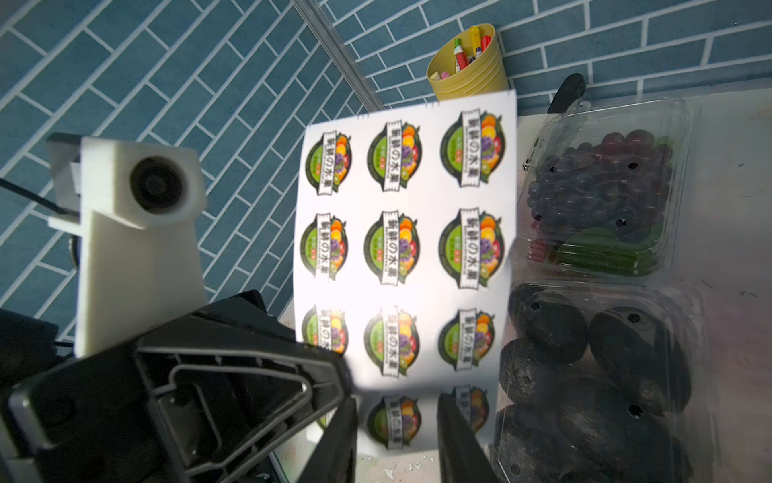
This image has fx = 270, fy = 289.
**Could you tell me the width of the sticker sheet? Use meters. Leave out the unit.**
0.073

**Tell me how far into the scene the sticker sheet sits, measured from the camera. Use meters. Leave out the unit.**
0.090

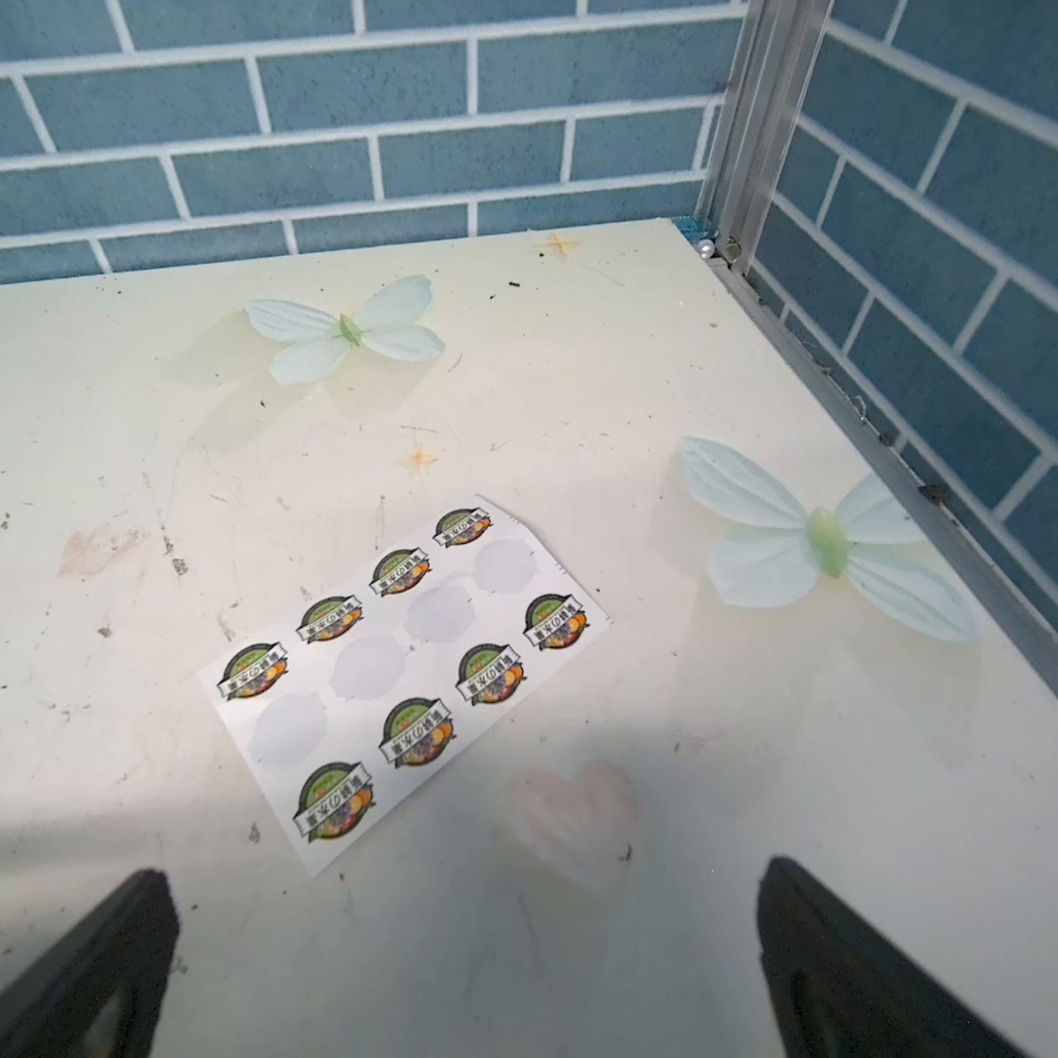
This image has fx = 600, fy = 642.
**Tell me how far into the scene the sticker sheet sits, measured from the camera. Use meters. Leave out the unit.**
0.190

